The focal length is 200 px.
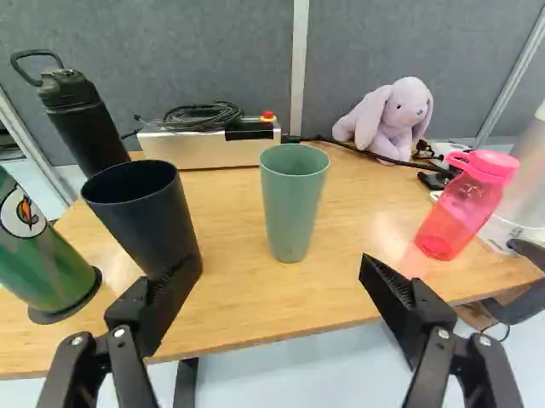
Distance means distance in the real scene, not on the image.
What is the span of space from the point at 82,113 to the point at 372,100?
600mm

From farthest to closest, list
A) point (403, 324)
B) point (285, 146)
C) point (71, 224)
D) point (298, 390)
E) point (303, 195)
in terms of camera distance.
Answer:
point (298, 390) → point (71, 224) → point (285, 146) → point (303, 195) → point (403, 324)

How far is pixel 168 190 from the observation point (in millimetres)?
195

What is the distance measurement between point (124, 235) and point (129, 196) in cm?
6.3

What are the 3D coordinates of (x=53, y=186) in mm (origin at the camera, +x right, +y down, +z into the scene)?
(-782, -90, 680)

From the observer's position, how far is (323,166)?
0.855 feet

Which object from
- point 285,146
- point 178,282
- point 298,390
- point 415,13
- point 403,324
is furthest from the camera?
point 298,390

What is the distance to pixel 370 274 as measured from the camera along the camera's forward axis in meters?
0.164

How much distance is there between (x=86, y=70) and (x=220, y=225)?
0.595 metres

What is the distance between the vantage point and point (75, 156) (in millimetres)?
302

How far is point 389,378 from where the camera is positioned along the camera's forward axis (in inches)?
29.36

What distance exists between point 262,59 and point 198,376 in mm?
1089

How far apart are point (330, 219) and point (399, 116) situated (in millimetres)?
343

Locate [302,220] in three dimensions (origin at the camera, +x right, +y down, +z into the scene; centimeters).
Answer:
(2.9, 1.0, 26.4)

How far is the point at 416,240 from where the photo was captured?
1.182ft

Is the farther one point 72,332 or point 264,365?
point 264,365

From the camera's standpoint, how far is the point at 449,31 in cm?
61.7

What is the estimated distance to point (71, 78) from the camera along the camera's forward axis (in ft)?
0.840

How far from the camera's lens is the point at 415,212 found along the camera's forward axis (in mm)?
430

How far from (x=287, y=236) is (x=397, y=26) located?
748 millimetres

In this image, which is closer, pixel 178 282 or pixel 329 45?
pixel 178 282

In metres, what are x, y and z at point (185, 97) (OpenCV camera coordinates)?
(-0.288, -0.350, 0.612)

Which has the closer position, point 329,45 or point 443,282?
point 443,282
